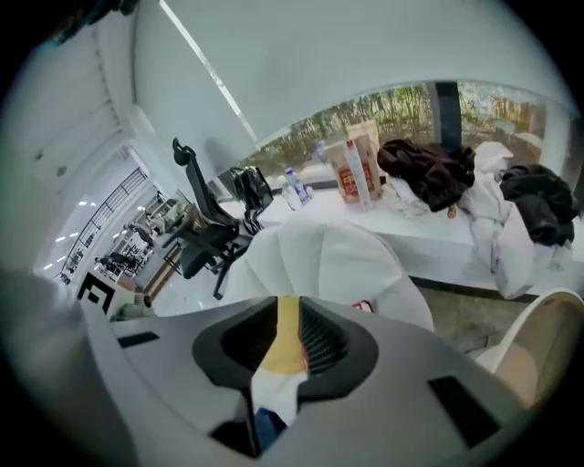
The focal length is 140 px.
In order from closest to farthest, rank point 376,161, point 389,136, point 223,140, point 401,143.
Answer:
1. point 401,143
2. point 376,161
3. point 389,136
4. point 223,140

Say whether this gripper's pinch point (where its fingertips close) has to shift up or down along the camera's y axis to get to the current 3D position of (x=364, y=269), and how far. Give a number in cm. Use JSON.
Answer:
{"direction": "down", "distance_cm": 5.4}

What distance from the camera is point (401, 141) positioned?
0.359 metres

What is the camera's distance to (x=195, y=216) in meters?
1.403

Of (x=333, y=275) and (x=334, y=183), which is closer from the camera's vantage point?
(x=333, y=275)

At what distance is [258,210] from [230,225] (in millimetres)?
267

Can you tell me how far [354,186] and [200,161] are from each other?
1.434 metres

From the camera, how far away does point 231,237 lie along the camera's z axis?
3.478 feet

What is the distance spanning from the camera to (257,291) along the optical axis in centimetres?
66.8

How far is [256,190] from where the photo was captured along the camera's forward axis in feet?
3.026

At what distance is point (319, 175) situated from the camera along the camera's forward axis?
0.826 metres

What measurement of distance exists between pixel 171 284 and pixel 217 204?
207.7 cm

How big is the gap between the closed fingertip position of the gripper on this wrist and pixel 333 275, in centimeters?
37.9

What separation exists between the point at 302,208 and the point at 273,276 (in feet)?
1.307

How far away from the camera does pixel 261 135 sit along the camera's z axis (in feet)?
2.044

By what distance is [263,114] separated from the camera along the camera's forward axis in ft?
1.699

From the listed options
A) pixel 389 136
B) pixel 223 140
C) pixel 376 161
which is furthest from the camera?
pixel 223 140

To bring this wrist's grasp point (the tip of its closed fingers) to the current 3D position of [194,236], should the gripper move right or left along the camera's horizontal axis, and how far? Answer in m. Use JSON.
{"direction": "left", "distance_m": 0.611}

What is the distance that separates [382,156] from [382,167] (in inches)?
1.65

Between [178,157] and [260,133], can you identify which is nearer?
[260,133]

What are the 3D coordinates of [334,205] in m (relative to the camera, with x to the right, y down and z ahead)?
(0.211, -0.125, 0.648)

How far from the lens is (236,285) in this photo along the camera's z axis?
68.7 centimetres

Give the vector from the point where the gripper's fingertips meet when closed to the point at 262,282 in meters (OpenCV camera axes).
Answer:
(-0.143, 0.213, 0.579)

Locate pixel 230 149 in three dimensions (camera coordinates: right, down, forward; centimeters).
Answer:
(-41.6, -56.4, 81.9)

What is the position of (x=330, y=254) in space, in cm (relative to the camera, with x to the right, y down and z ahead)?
(12.9, 7.7, 43.6)

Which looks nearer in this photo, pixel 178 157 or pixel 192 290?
pixel 178 157

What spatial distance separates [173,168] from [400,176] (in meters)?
2.588
